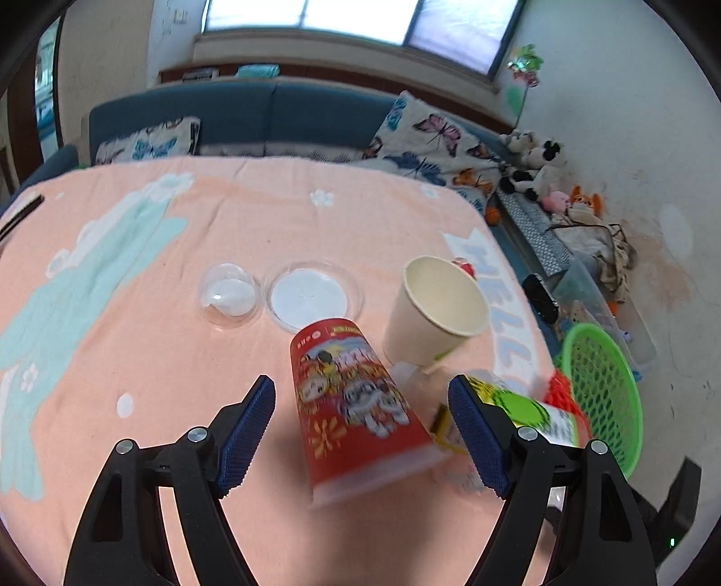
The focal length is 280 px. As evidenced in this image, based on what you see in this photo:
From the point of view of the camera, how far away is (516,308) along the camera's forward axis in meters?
0.338

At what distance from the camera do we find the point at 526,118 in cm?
108.9

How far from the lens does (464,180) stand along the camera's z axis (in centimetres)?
102.3

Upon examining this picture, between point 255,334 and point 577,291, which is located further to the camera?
point 577,291

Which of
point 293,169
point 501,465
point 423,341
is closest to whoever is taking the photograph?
point 501,465

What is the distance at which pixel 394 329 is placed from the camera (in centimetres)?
22.3

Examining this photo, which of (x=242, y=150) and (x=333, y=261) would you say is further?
(x=242, y=150)

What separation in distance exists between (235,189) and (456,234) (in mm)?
340

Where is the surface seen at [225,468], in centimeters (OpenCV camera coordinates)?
(-3.8, 4.6, 6.2)

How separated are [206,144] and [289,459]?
1.277m

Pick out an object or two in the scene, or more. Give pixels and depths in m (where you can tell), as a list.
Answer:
- red printed cup (356, 406): 0.141 m
- peach tablecloth (189, 361): 0.197 m
- cream paper cup (435, 311)
- yellow-green labelled bottle (532, 410): 0.158 m
- small clear dome lid (230, 295)
- flat clear round lid (313, 295)

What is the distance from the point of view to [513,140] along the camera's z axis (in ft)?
3.329

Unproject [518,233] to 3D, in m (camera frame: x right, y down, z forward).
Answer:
(0.686, -0.315, 1.025)

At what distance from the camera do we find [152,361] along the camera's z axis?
0.185 metres

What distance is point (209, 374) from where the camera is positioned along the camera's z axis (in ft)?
0.641

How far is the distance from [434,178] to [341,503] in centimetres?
111.0

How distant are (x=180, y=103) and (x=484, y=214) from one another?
1.437 meters

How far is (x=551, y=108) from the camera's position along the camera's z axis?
909 mm
